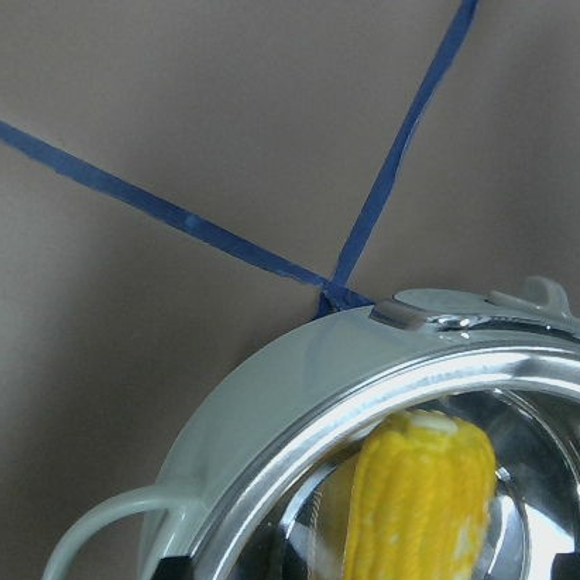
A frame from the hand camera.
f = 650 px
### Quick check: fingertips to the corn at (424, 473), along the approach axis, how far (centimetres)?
~8cm.

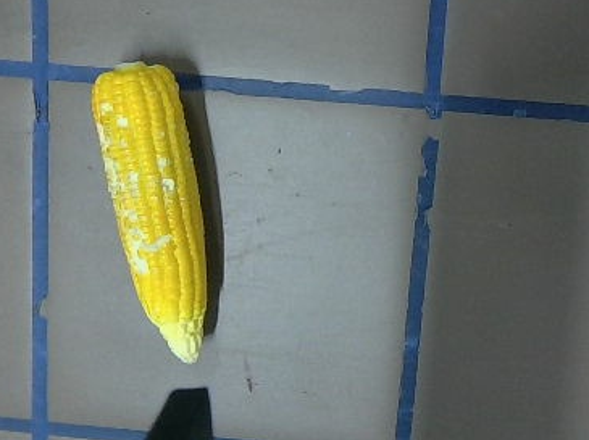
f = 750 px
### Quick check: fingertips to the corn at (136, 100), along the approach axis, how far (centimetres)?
~25cm.

